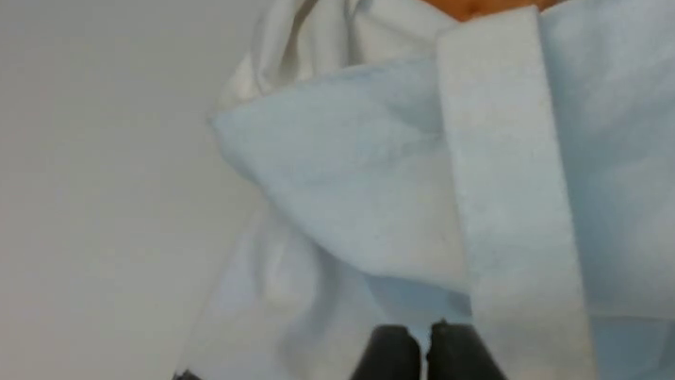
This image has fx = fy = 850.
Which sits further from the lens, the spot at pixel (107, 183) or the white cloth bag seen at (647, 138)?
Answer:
spot at pixel (107, 183)
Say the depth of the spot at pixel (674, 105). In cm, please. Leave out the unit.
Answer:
20.8
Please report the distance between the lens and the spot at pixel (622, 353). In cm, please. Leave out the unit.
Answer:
26.2
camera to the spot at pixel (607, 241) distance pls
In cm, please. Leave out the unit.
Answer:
22.0
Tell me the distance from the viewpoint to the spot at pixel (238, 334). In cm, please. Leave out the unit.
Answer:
30.3
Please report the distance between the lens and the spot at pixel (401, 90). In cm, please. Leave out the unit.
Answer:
21.6
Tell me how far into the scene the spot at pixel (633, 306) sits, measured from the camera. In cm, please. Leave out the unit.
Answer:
22.6
